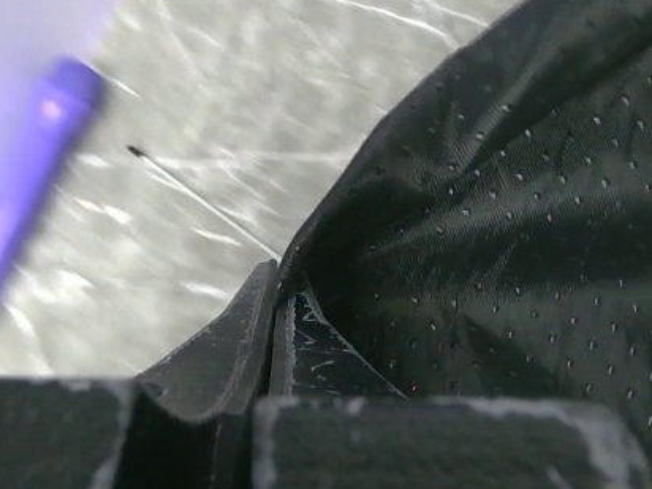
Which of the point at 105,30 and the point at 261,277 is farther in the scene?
the point at 105,30

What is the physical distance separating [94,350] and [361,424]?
46.2 centimetres

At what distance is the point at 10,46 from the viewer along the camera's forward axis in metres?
0.466

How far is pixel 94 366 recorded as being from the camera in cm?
45.3

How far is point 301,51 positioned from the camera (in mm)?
492

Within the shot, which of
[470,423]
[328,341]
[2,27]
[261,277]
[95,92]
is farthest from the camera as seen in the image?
[95,92]

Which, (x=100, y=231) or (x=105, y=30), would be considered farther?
(x=105, y=30)

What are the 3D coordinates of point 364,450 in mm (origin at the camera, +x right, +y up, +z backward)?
(2, -11, -33)

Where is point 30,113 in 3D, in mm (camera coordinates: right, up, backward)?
(-238, 106, -486)

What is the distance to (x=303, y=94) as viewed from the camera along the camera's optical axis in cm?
48.0

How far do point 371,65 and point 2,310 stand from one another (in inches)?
13.70

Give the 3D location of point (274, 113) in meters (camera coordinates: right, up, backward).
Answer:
(-0.040, 0.103, -0.481)

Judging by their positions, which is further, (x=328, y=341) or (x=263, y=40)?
(x=263, y=40)

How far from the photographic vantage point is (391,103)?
0.461 m

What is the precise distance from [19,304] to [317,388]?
46.9cm

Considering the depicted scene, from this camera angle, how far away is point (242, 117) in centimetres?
48.6

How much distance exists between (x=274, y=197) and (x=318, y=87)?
9.5 cm

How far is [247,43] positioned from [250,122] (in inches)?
2.94

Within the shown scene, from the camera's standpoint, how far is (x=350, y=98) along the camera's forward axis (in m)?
0.469

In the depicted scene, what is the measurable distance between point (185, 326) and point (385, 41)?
264mm

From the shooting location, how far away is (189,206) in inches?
18.63

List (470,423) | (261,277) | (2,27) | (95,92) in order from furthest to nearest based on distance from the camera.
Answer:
(95,92) > (2,27) > (261,277) > (470,423)

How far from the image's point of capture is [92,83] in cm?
50.0
